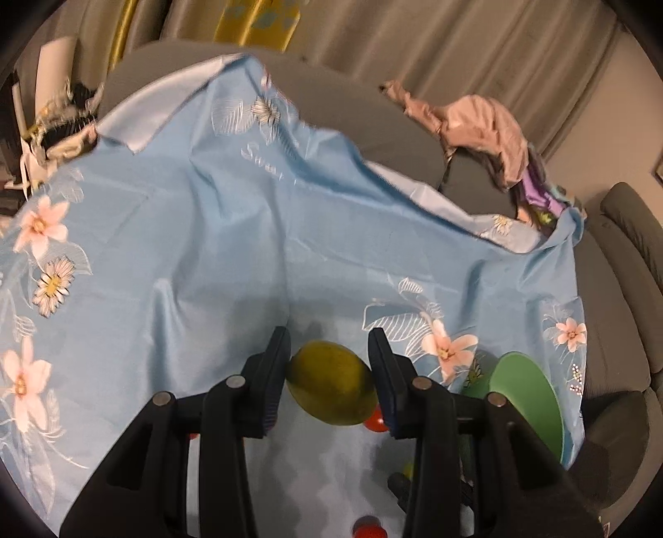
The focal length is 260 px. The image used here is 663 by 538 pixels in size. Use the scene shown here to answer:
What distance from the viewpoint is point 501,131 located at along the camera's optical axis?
428mm

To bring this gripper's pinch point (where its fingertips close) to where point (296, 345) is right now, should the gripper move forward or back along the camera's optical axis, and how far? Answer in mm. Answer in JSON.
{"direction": "forward", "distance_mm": 97}

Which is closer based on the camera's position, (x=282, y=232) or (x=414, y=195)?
(x=282, y=232)

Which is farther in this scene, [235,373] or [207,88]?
[207,88]

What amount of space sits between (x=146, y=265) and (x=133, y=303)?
0.046 m

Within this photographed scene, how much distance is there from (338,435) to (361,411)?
137 mm

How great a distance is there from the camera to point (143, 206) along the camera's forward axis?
0.829 ft

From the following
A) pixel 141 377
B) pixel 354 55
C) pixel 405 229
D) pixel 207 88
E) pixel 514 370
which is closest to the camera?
pixel 141 377

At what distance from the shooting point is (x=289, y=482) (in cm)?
15.2

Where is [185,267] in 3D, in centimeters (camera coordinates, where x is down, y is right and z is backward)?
(-0.3, -13.7, -21.0)

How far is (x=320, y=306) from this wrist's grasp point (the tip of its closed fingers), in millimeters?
123

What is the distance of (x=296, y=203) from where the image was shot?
382mm

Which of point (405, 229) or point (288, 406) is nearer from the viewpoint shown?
point (288, 406)

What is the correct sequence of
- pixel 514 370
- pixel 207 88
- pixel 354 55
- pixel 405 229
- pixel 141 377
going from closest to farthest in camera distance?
pixel 141 377
pixel 514 370
pixel 207 88
pixel 405 229
pixel 354 55

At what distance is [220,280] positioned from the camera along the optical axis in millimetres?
226

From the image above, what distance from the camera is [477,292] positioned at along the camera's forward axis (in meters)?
0.397

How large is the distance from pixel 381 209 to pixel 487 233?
0.274 m

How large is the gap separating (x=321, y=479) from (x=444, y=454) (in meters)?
0.181

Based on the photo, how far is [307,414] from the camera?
199 millimetres

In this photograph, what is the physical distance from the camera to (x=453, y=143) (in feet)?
1.490

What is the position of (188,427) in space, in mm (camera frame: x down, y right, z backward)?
(51, -47, -61)

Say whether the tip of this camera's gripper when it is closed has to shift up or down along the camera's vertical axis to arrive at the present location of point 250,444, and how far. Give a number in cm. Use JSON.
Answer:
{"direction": "down", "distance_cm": 10.6}

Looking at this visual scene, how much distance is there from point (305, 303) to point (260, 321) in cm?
5.4

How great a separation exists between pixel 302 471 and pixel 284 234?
0.879 ft

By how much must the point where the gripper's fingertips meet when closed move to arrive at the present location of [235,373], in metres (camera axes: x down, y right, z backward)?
(0.051, -0.081, -0.061)

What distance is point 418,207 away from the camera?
49.8cm

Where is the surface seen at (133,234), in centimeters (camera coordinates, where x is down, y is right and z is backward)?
(-4.3, -23.0, -22.5)
